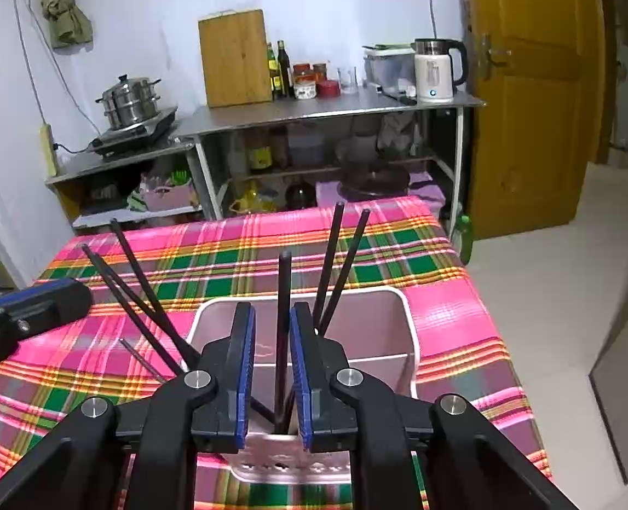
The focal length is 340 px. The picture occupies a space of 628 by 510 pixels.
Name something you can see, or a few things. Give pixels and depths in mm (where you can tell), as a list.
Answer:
- pink plaid cloth (463, 355): 330 mm
- steamer pot (132, 100): 1132 mm
- pale pink utensil holder (381, 328): 254 mm
- thin grey rod (140, 358)
- steel counter (326, 109): 1144 mm

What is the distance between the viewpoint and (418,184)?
1349mm

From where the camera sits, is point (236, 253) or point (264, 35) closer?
point (236, 253)

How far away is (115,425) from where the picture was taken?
0.207ft

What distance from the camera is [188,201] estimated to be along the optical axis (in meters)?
1.272

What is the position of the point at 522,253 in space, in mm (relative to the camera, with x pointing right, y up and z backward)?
(1057, -10, -1470)

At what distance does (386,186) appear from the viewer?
133.1cm

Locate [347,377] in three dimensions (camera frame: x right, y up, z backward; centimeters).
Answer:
(0.9, -3.2, -8.4)

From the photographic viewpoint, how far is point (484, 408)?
27.5 centimetres

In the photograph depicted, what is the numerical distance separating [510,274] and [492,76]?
863 mm

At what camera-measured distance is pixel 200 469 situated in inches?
10.03

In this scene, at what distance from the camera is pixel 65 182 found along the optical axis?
1203 mm

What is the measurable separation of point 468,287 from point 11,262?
158.0 cm

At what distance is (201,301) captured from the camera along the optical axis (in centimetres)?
43.9

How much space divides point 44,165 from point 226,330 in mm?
1441

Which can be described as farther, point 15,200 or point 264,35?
point 264,35

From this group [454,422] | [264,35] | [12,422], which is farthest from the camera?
[264,35]

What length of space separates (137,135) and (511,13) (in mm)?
1609
